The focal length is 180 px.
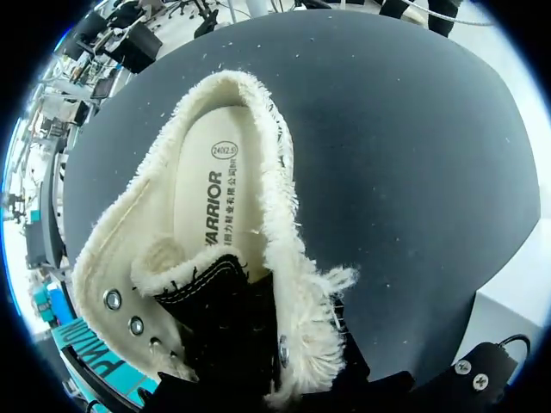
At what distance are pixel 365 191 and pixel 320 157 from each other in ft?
0.128

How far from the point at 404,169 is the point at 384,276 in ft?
0.275

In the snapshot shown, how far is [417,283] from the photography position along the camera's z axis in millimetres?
114

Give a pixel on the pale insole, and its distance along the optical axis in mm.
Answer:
(211, 188), 108 mm

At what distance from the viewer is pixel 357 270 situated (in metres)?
0.118

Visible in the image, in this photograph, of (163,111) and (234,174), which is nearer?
(234,174)

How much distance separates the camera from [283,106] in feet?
0.399

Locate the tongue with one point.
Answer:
[220, 297]

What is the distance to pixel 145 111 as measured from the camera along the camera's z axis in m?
0.134

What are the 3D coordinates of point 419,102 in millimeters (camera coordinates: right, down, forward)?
(131, -103, 111)

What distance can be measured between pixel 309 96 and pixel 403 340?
237mm

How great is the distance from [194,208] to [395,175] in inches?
5.65

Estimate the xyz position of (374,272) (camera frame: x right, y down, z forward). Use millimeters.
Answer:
(70, 45, 117)

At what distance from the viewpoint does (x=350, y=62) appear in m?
0.116

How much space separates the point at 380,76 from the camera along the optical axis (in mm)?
114

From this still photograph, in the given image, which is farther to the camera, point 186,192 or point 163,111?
point 163,111

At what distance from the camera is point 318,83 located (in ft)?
0.391

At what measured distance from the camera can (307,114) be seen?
4.73 inches
